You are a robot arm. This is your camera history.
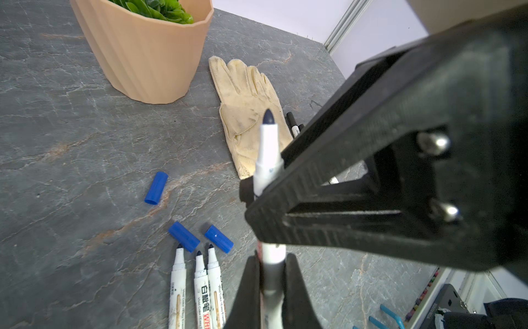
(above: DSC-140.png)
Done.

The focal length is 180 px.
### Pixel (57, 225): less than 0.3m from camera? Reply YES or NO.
YES.

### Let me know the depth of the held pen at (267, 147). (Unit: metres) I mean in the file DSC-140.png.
0.070m.

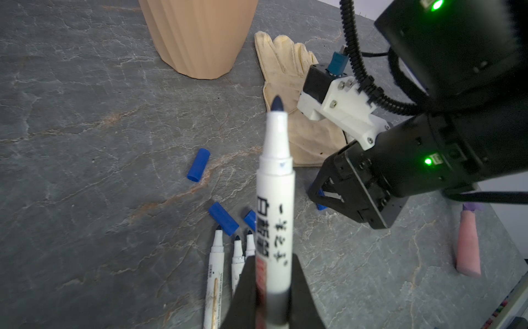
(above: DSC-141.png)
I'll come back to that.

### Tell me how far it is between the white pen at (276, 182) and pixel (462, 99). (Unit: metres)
0.117m.

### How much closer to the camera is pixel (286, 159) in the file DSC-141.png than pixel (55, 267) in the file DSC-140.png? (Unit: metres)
0.099m.

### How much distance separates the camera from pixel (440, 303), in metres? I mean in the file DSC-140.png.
0.335m.

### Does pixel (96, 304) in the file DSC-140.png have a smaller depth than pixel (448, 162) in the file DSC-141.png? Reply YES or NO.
NO.

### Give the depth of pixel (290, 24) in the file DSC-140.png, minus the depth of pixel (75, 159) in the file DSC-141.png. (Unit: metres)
0.422m.

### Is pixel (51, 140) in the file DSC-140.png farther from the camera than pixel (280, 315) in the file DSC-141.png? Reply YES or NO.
YES.

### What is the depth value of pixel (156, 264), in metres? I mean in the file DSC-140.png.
0.187m.

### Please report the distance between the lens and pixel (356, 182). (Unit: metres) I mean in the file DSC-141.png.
0.156m.

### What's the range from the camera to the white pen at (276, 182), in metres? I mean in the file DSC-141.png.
0.056m.

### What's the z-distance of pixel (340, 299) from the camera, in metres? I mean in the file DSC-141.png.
0.210m.

